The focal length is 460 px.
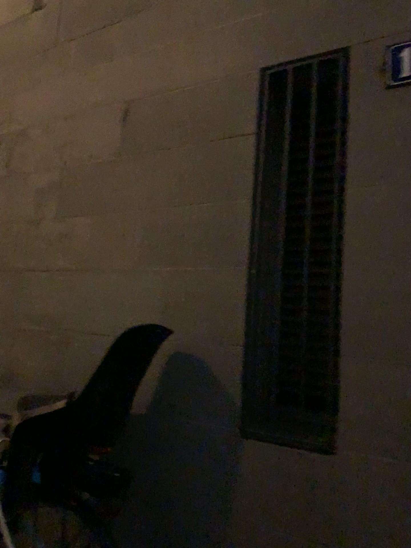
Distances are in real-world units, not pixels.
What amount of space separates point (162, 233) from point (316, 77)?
928 mm

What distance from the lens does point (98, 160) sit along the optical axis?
2244mm

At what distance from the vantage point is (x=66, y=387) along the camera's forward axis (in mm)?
2119

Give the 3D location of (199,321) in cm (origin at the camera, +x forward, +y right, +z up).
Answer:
(181, -2, -21)

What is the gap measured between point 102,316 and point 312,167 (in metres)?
1.14

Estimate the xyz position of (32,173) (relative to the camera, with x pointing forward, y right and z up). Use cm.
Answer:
(250, -94, 52)

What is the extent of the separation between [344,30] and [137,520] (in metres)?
2.02

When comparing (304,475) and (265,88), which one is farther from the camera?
(265,88)

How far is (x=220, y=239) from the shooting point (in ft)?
5.97

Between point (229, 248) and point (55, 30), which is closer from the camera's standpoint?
point (229, 248)

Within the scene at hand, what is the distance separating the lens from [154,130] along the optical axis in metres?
2.09

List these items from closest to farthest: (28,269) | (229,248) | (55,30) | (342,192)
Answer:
(342,192) → (229,248) → (28,269) → (55,30)

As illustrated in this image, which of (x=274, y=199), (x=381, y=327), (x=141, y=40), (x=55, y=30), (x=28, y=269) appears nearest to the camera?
(x=381, y=327)

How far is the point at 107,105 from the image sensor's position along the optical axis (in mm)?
2283

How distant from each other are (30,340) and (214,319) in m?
1.06

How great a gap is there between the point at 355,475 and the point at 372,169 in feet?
3.26

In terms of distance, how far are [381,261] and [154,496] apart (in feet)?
4.03

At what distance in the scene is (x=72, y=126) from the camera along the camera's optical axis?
239cm

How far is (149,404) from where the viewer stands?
1.86 metres

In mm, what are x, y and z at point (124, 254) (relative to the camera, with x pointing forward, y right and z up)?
(2062, -363, 60)

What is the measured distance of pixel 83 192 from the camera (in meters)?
2.26

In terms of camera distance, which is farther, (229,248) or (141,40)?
(141,40)

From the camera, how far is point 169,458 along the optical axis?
1774 mm
